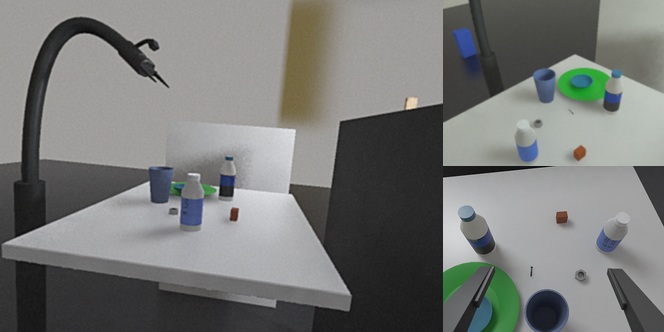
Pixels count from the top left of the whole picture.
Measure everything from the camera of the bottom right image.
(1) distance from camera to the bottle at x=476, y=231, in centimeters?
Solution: Approximately 41.1 centimeters.
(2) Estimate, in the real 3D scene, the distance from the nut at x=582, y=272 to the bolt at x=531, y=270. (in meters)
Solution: Approximately 0.127 meters.
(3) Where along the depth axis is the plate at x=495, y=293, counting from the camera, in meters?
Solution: Approximately 0.471 meters.
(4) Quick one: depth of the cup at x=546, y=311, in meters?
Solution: Approximately 0.461 meters.
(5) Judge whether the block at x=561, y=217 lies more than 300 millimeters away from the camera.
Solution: Yes.
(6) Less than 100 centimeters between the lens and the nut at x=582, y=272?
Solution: Yes.
